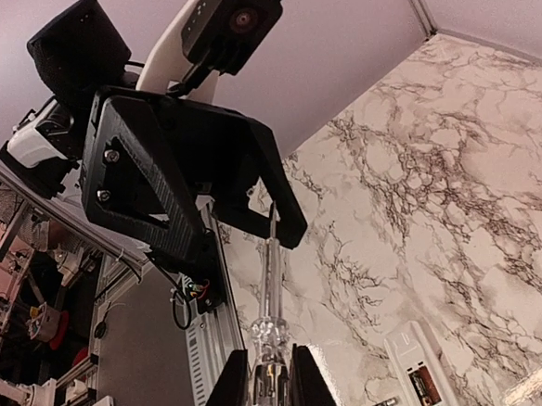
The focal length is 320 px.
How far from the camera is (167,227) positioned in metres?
0.123

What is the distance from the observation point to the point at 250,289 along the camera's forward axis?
546 mm

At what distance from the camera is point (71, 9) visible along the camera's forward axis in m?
0.150

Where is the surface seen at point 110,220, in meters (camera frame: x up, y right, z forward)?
(-0.008, -0.077, 0.140)

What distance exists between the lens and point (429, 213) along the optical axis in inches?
16.17

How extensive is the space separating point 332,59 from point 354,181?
33.1cm

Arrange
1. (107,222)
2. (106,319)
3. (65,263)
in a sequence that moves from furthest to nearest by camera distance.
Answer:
(65,263) → (106,319) → (107,222)

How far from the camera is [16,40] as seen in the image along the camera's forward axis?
1.518 feet

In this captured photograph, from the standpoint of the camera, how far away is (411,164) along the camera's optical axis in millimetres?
478

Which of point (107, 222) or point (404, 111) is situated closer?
point (107, 222)

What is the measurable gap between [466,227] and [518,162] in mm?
127

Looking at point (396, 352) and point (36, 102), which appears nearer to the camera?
point (396, 352)

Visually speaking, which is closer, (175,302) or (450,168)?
(450,168)

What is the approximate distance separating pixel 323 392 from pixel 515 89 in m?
0.577

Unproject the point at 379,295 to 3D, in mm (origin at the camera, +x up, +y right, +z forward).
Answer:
(-121, 142, 392)

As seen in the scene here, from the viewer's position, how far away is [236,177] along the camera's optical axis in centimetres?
18.9

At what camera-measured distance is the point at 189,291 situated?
626 mm

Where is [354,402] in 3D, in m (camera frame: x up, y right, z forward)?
(-0.238, 0.101, 0.323)

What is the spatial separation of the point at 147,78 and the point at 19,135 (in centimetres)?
29.5

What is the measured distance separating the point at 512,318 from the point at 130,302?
32.91 inches

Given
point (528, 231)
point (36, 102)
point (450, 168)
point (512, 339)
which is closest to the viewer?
point (512, 339)

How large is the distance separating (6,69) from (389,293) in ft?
2.755

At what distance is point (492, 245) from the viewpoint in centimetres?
32.6
